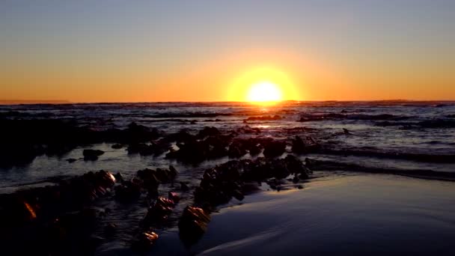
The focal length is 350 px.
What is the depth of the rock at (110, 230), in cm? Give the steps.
Edge pixels: (110, 222), (110, 236)
Real size ≈ 29.1 cm
Apparent size = 236 - 222 = 14 px
Depth = focal length × real size / apparent size = 350 × 29.1 / 14 = 727.5 cm
